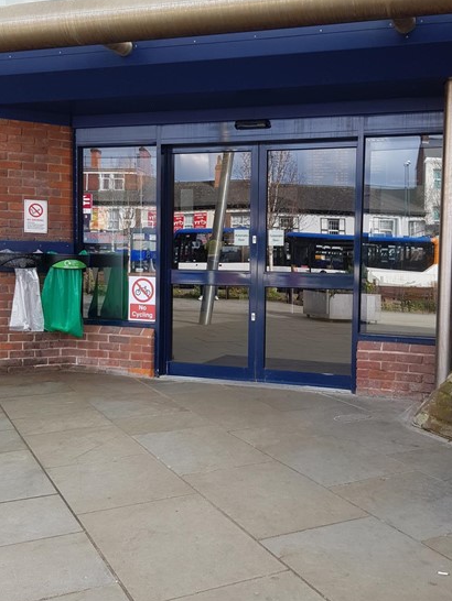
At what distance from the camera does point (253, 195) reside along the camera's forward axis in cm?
680

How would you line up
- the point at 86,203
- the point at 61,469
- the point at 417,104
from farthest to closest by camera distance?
the point at 86,203 → the point at 417,104 → the point at 61,469

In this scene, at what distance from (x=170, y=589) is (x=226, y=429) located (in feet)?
7.84

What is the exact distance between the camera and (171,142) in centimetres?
703

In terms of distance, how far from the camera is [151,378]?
7.17m

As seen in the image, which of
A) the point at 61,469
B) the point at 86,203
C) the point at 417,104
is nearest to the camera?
the point at 61,469

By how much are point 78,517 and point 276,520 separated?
3.39 ft

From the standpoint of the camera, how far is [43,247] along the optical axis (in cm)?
731

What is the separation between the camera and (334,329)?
21.9 feet

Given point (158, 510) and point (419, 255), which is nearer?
point (158, 510)

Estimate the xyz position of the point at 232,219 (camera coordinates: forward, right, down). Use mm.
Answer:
(6933, 65, -841)

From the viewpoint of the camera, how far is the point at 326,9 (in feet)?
13.3

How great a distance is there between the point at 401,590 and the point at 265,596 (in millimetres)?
578

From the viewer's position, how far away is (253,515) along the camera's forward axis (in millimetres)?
3562

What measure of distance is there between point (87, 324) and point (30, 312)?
0.63 meters

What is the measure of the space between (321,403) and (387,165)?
2.33m

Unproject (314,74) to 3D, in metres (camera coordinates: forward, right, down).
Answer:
(5.66, 0.76, -1.93)

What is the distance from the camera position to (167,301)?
7262mm

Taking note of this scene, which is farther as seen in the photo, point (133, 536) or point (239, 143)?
point (239, 143)

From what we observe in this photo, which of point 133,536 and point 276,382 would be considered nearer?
point 133,536

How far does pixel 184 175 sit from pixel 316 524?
4587mm

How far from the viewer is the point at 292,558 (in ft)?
10.1

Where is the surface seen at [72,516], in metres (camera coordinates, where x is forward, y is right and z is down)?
(3.56, -0.81, 1.14)
